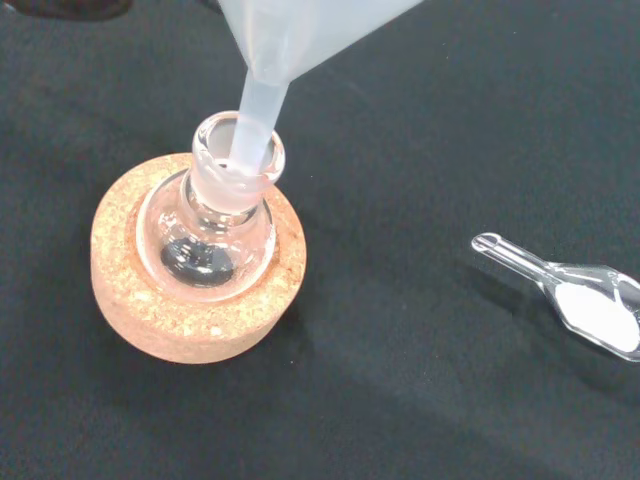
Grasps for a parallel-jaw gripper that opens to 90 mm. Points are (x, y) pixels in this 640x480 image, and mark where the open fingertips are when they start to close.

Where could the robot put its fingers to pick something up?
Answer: [[147, 154], [299, 212]]

